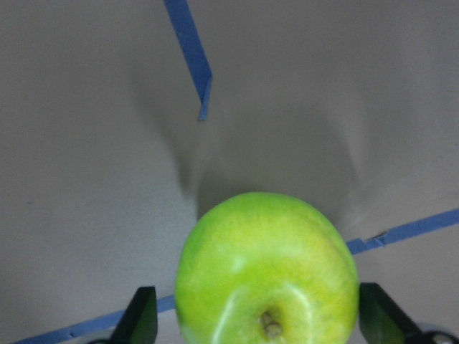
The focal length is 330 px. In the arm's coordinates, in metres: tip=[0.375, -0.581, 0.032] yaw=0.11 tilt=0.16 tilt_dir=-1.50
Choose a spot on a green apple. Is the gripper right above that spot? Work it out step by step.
Green apple: at (267, 274)
Where the gripper would land: (255, 292)
Offset right in the picture ≈ 0.004 m
Offset up in the picture ≈ 0.025 m
Picture right, in the arm's axes = (cos(yaw), sin(yaw)) = (cos(0.11), sin(0.11)) = (0.994, 0.110)
Picture up, in the arm's axes = (-sin(yaw), cos(yaw)) = (-0.110, 0.994)
Move = offset right × picture right + offset up × picture up = 0.004 × (0.994, 0.110) + 0.025 × (-0.110, 0.994) = (0.001, 0.025) m
Target = tip + move = (0.375, -0.581) + (0.001, 0.025) = (0.376, -0.556) m
Distance to move = √(0.001² + 0.025²) = 0.025 m
Lined up (within 0.02 m)? 0.025 ≥ 0.02, so no
